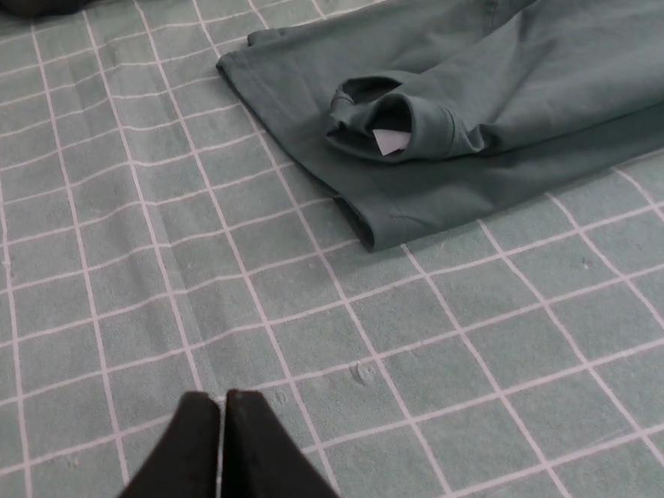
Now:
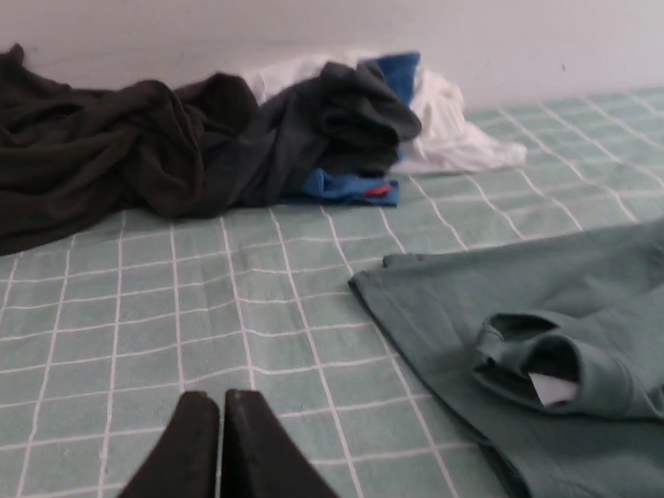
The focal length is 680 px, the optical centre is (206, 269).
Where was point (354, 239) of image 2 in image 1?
[219, 20]
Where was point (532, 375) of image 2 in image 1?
[376, 132]
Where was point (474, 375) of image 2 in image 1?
[328, 139]
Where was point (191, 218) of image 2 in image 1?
[51, 16]
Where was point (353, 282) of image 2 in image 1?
[220, 65]
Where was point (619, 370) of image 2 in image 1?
[445, 117]
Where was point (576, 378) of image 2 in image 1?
[410, 129]
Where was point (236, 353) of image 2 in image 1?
[116, 150]
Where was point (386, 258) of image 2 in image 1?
[250, 36]
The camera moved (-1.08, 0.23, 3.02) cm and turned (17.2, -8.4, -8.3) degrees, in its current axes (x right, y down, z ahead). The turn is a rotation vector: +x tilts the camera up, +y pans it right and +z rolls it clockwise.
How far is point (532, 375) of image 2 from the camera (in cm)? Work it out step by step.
In image 1: (376, 132)
Lens distortion: small
With the camera's turn undone = (376, 132) rotated by (-17.2, 8.4, 8.3) degrees = (489, 371)
Shift in x = 489 - 532 = -43 px
Pixels from centre = 489 - 206 = 283 px
Depth = (focal length · move right - pixels from centre · move ahead) / shift = (680 · (-1.08) - 283 · 3.02) / (-43) = (-734.4 - 854.66) / (-43) = -1589.06 / (-43) = 37.0 cm
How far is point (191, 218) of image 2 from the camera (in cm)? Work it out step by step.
In image 1: (51, 16)
Lens distortion: small
With the camera's turn undone = (51, 16) rotated by (-17.2, 8.4, 8.3) degrees = (181, 222)
Shift in x = 181 - 191 = -10 px
Pixels from centre = 181 - 206 = -25 px
Depth = (focal length · move right - pixels from centre · move ahead) / shift = (680 · (-1.08) - (-25) · 3.02) / (-10) = (-734.4 - (-75.5)) / (-10) = -658.9 / (-10) = 65.9 cm
